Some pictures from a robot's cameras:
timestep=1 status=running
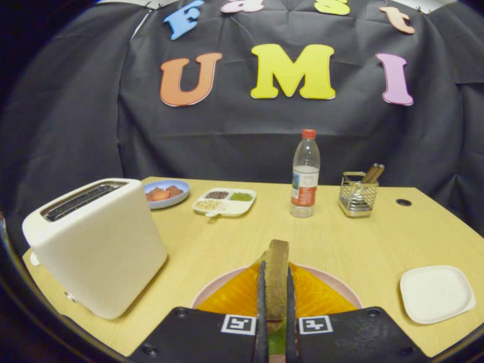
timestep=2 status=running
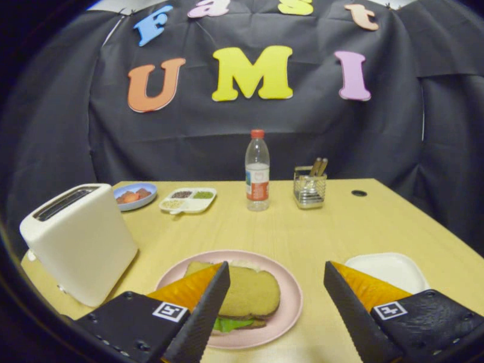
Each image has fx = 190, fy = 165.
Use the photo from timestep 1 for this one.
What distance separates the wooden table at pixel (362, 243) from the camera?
Around 32.8 cm.

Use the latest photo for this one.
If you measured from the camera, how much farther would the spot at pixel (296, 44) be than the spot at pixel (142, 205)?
Estimated 10.7 cm.

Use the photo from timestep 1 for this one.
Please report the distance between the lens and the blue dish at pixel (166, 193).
The depth is 57.6 cm.

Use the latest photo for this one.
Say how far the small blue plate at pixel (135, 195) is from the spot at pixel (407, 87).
They're about 131.9 cm apart.

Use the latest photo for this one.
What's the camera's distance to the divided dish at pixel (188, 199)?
That's 58.2 cm.

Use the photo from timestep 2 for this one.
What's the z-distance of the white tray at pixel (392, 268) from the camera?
Looks like 22.4 cm.

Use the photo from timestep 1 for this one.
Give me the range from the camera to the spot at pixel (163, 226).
Roughly 43.2 cm.

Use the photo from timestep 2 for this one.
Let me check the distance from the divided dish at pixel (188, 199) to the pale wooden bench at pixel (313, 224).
Just about 37.2 cm.

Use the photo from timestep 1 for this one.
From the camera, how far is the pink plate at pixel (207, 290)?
Roughly 21.1 cm from the viewpoint.

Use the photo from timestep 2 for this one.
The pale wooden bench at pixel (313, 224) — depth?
Estimated at 44.1 cm.

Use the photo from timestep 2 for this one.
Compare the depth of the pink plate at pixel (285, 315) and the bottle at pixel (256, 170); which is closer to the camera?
Should be the pink plate.

